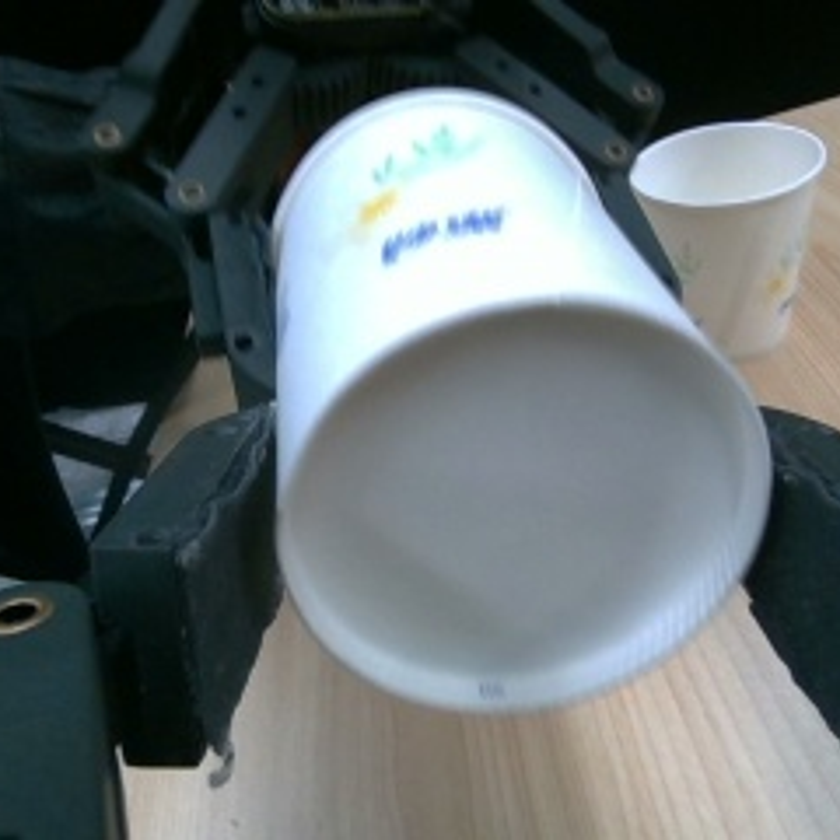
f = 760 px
The physical width of the white paper cup near (523, 446) comes out to 2 inches.
Measured end to end, the white paper cup near (523, 446) is approximately 4 inches.
